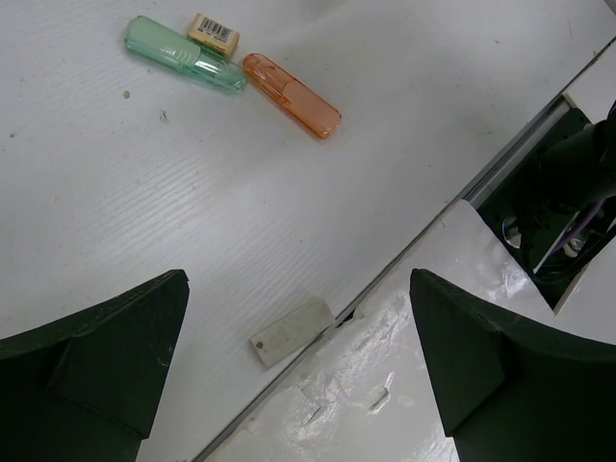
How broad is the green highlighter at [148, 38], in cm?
2.3 cm.
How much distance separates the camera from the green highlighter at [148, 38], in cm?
25.1 cm.
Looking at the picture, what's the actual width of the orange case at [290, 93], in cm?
2.3 cm.
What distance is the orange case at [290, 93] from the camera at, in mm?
279 mm.
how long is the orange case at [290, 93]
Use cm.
8.5 cm.
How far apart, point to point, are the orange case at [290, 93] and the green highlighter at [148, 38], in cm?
10.2 cm.
